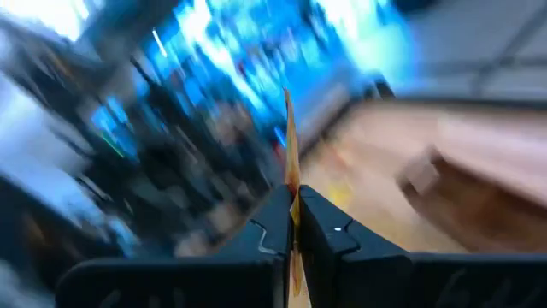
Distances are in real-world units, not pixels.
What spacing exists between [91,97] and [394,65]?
2845mm

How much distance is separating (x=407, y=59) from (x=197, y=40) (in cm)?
201.2

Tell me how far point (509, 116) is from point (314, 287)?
0.483 meters

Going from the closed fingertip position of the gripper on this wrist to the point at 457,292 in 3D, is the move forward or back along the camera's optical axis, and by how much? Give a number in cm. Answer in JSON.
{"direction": "back", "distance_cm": 7.4}

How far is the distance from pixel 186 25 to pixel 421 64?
6.966ft

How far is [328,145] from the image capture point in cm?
74.4

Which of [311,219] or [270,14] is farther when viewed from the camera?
[270,14]

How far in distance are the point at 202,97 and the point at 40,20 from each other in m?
1.367

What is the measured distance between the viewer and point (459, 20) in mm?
2525

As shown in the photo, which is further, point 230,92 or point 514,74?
point 230,92

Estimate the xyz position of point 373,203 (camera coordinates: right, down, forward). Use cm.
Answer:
(17.8, 8.6, 48.6)

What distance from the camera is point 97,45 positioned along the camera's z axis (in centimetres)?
231.8

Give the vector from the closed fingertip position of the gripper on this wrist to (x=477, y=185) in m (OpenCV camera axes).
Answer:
(0.252, 0.021, 0.241)

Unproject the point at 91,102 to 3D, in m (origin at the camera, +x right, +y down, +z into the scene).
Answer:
(-1.502, -0.433, 2.317)

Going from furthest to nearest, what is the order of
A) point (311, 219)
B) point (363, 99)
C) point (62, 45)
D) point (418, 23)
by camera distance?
point (418, 23)
point (62, 45)
point (363, 99)
point (311, 219)

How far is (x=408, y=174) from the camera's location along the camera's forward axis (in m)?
0.428

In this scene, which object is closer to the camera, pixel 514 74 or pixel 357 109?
pixel 357 109

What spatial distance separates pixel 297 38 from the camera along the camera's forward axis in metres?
2.775

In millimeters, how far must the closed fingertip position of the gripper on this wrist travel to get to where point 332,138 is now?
668

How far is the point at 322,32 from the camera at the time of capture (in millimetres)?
2856

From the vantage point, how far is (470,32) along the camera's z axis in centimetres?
225.4

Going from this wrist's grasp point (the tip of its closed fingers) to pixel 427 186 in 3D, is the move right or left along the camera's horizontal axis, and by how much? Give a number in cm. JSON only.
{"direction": "right", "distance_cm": 21.0}

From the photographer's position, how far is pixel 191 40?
2513 mm

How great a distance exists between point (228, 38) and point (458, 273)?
2.805 metres

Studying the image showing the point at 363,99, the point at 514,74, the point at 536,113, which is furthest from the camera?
the point at 514,74

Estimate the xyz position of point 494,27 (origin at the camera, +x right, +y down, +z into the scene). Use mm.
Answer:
(1679, -946, 2069)

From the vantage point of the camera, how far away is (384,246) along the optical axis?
62 mm
